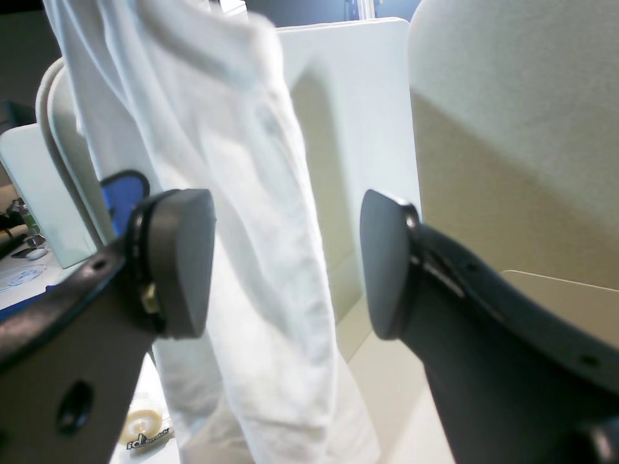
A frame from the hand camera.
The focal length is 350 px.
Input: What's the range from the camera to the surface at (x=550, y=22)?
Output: Around 347 millimetres.
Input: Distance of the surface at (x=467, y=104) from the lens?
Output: Estimated at 446 millimetres.
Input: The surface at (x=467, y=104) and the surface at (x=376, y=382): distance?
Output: roughly 375 millimetres
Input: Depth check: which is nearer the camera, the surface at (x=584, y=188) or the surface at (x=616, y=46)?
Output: The surface at (x=616, y=46) is nearer.
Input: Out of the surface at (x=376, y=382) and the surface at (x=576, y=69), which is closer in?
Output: The surface at (x=576, y=69).
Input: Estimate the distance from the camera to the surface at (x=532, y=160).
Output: The depth is 423 millimetres.
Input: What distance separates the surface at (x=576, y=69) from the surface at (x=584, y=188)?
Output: They're about 129 millimetres apart.
